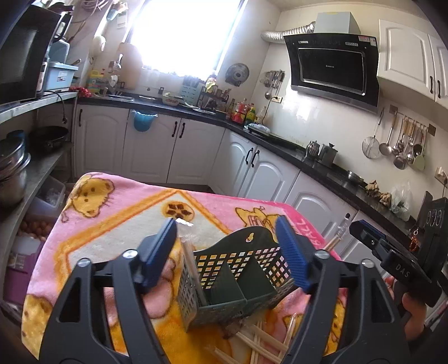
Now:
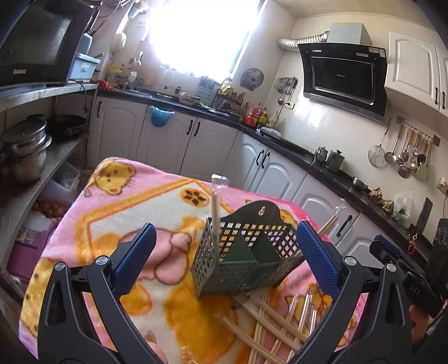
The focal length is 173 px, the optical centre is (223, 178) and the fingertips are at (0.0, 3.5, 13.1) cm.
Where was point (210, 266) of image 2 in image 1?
[194, 305]
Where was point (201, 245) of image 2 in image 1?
[184, 276]
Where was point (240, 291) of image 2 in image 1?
[232, 319]
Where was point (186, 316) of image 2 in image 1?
[176, 350]
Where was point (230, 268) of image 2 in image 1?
[216, 308]
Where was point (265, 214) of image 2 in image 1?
[253, 240]
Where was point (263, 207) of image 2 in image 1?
[252, 233]
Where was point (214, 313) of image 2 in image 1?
[206, 346]
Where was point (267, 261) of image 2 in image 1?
[258, 295]
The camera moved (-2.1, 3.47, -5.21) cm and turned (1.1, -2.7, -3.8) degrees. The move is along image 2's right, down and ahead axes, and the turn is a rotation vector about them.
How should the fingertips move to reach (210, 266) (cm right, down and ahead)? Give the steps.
Match in image 1: (194, 305)
Lens distortion: too large to triangulate
Estimated depth ≈ 20.4 cm
Right of the camera ≈ -1.7 cm
Down from the camera ≈ 11.5 cm
Offset = (right, down, depth) - fingertips = (-1.7, 11.5, 20.4) - (0.0, 3.5, 13.1) = (-1.7, 8.0, 7.3) cm
Would closing now pinch that exact spot? no
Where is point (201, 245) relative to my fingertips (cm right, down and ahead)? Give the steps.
Match in image 1: (184, 276)
Lens distortion: too large to triangulate
Estimated depth ≈ 24.9 cm
Right of the camera ≈ -3.3 cm
Down from the camera ≈ 10.3 cm
Offset = (right, down, depth) - fingertips = (-3.3, 10.3, 24.9) - (0.0, 3.5, 13.1) = (-3.3, 6.8, 11.8) cm
Would closing now pinch that exact spot? no
